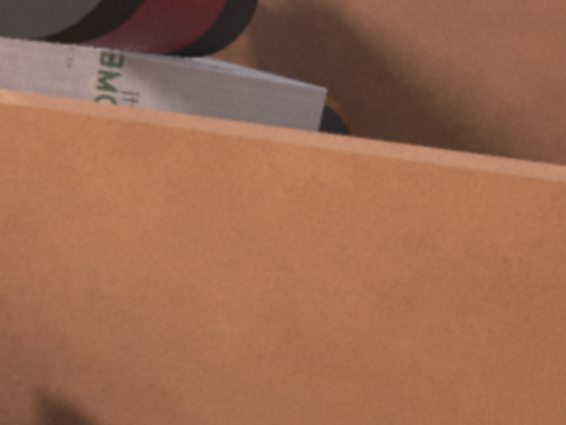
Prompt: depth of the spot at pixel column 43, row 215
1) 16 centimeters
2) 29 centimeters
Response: 2

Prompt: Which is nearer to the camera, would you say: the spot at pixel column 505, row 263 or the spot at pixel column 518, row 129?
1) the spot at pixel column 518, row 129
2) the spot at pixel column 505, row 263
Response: 2

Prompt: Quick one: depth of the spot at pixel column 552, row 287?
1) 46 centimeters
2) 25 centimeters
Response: 2

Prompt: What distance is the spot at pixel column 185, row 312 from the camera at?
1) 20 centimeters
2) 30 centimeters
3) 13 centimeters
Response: 2

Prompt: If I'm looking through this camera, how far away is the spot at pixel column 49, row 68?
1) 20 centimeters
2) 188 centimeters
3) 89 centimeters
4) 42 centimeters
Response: 4

